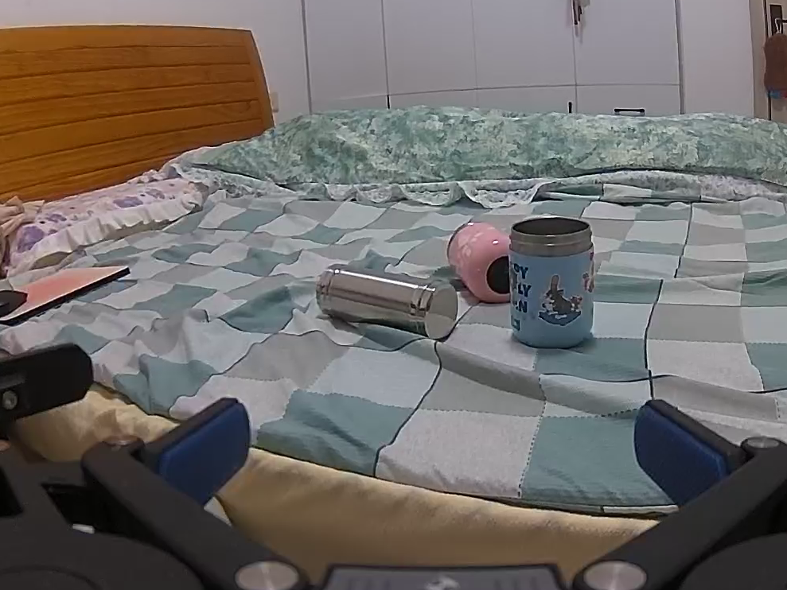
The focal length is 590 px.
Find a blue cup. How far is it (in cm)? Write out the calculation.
Location: (551, 252)
Opposite edges: (511, 282), (593, 282)
Span in the image = 593 - 511 = 82 px
Physical span ≈ 7.6 cm
Distance from the camera = focal length * physical span / span in the image = 590 * 7.6 / 82 = 54.7 cm
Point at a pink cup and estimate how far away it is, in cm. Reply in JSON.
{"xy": [480, 248], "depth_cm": 68.2}
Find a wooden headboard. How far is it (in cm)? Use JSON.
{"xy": [46, 112], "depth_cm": 134.3}
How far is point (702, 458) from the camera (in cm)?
10.1
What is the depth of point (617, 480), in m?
0.33
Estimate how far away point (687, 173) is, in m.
1.11
